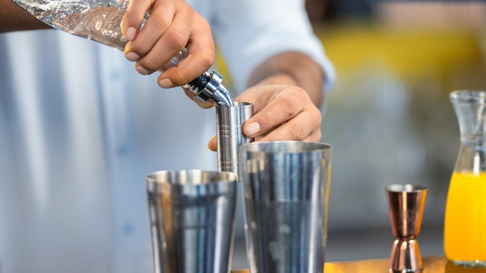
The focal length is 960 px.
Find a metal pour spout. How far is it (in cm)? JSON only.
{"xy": [210, 88], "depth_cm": 111.1}
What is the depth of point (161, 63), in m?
1.098
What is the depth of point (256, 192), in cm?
92.5
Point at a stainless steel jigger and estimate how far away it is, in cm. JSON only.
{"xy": [232, 134], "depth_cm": 107.7}
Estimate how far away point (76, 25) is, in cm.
112.3
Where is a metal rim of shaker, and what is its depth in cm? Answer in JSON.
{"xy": [217, 180], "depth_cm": 93.0}
